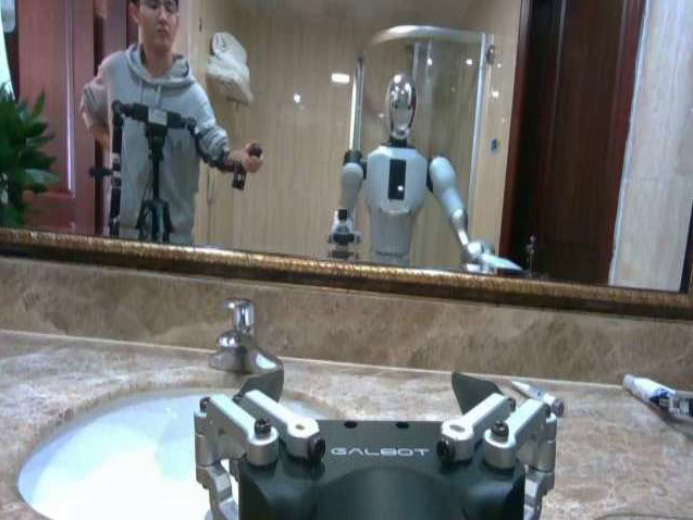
Input: What's the depth of the surface at <639, 482> in this frame (cm)? Answer in JSON.
Output: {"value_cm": 23.8}
Input: Which one is farther, camera-wise: the surface at <343, 238> or the surface at <509, 58>? Answer in JSON.
Output: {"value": "surface at <509, 58>"}
Input: Is the surface at <399, 190> set back farther from the camera than the surface at <514, 87>? Answer in JSON.
Output: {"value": false}
Input: From the viewpoint of this shot, is the surface at <567, 374> under 80 cm away? Answer in JSON.
Output: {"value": true}
Input: Tell me the distance between the surface at <639, 482> and the surface at <509, 58>. (Unit: cm) Answer in JSON.
Output: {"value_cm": 228.1}
Input: Measure how far the surface at <514, 87> and the surface at <567, 374> are from each other. (Unit: cm) Answer in JSON.
Output: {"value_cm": 202.3}
Input: At what distance from the camera does the surface at <511, 175> appear (cm)? Answer in JSON.
Output: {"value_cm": 196.5}
